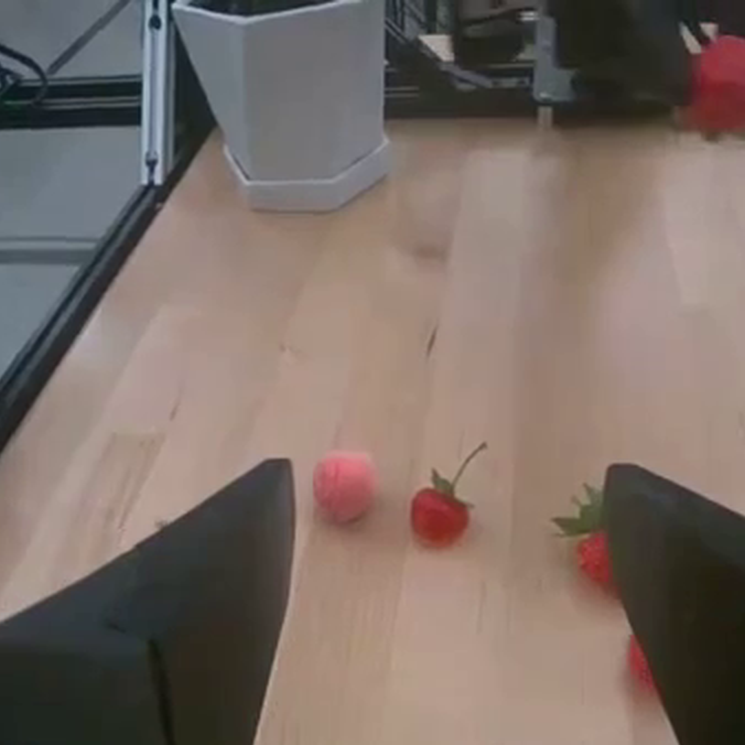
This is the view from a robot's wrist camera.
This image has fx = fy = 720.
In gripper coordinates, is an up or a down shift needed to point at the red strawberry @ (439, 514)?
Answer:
Down.
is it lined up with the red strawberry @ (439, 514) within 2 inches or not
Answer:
no
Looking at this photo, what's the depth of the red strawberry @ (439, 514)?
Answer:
12.7 inches.
